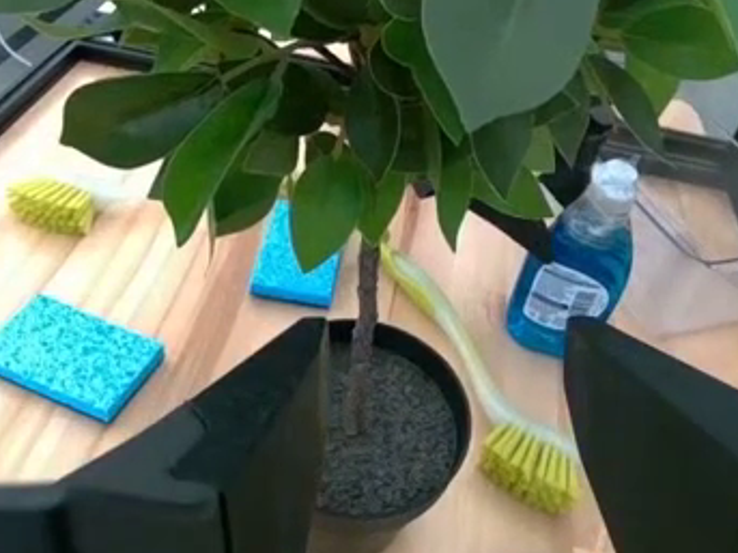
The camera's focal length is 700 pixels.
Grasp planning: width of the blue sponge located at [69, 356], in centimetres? about 6.4 cm
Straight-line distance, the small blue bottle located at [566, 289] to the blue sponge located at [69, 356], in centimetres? about 34.3 cm
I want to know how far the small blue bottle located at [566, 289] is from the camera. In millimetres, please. about 497 mm
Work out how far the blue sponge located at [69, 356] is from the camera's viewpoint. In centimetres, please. about 45.8 cm
